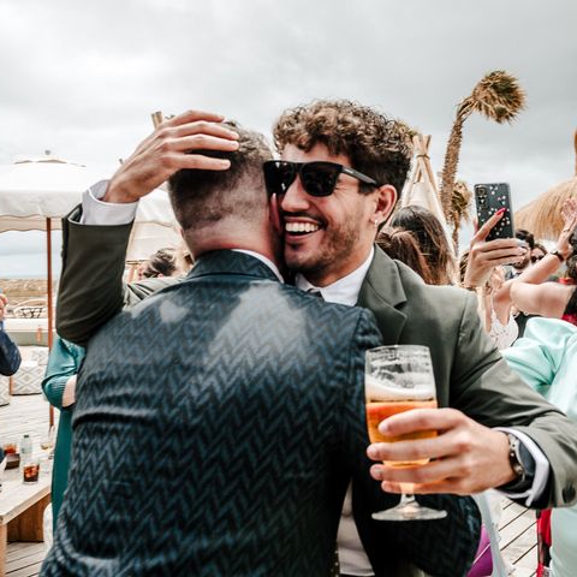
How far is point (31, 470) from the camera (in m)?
4.82
